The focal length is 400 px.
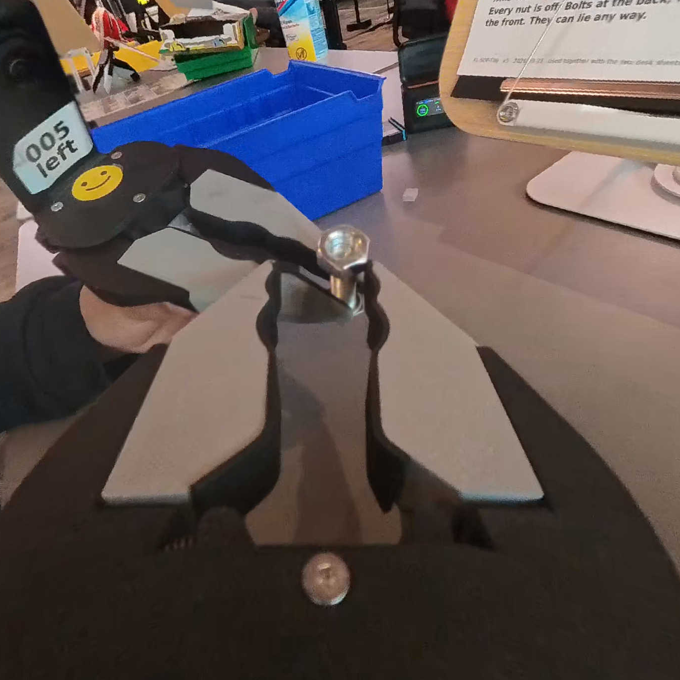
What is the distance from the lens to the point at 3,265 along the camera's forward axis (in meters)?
2.273

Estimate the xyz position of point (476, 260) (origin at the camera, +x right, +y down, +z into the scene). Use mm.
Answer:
(100, -62, 293)

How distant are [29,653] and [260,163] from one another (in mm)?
328

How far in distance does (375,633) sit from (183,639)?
0.84 inches

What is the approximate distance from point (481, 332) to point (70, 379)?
10.25 inches

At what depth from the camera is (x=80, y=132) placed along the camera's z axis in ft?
0.593

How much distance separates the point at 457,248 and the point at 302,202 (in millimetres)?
148

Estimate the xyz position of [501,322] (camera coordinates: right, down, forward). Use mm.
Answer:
(99, -14, 249)

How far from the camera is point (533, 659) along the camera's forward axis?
48 mm

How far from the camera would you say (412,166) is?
1.364 ft

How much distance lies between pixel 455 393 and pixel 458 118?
27.0 cm

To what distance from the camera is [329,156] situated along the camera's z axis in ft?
1.113

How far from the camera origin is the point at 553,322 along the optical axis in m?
0.242

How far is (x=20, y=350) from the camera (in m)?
0.245

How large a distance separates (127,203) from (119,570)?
0.168 m

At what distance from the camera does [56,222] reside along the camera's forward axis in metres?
0.177

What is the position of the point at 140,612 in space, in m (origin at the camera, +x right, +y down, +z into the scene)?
(-0.023, 0.031, 0.049)

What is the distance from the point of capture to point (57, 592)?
54 millimetres
